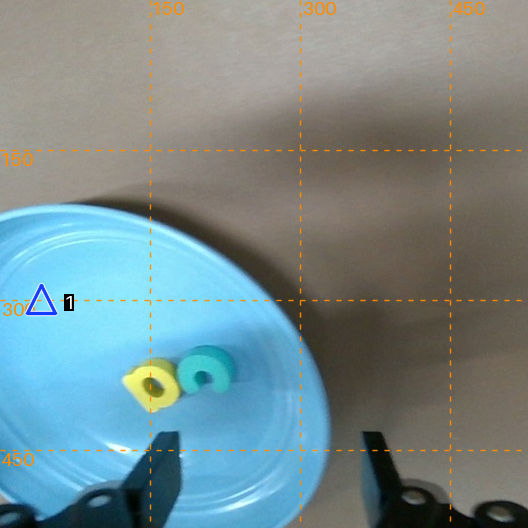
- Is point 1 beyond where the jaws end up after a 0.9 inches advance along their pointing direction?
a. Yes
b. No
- a. Yes
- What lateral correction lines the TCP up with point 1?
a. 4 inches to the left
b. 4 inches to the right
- a. 4 inches to the left
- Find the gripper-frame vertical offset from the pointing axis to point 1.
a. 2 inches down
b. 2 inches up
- b. 2 inches up
